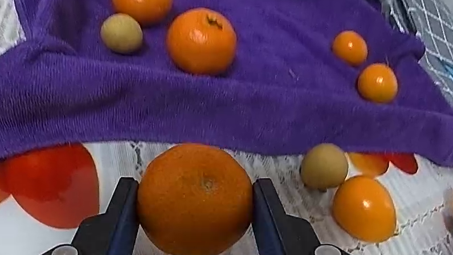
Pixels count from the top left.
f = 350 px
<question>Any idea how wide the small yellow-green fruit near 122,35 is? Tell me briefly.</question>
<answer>Around 2.6 cm, I'd say.</answer>
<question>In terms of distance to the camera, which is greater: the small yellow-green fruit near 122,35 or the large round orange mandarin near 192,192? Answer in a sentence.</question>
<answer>The small yellow-green fruit is farther.</answer>
